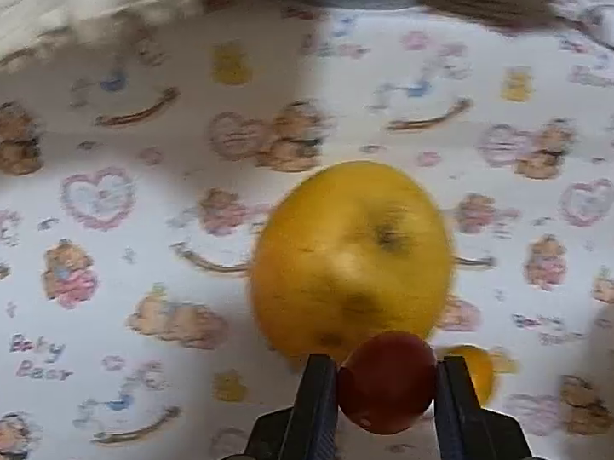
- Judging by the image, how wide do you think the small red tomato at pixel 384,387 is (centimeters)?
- 2.2 centimeters.
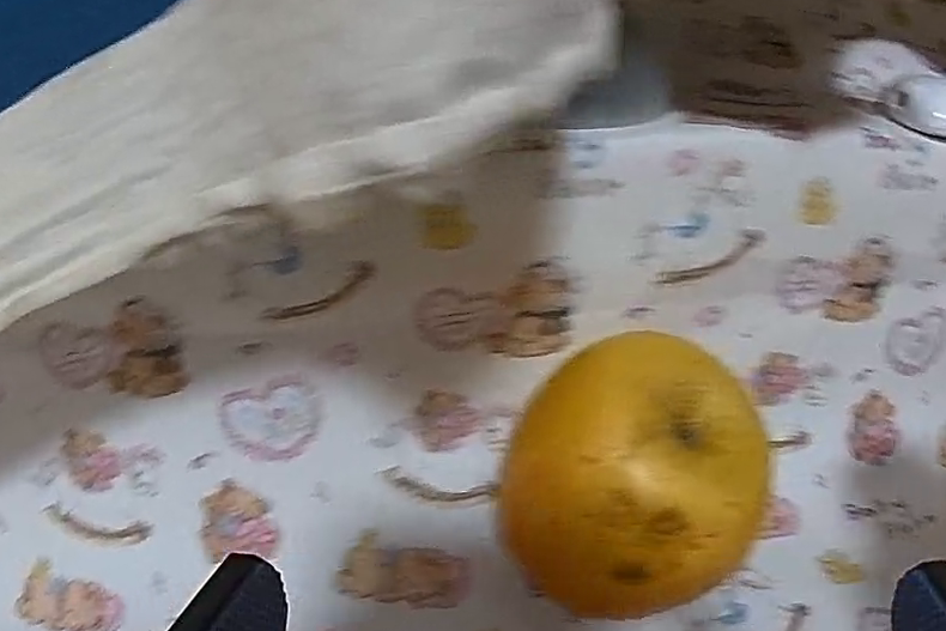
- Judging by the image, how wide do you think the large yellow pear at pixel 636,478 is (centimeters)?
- 8.8 centimeters.
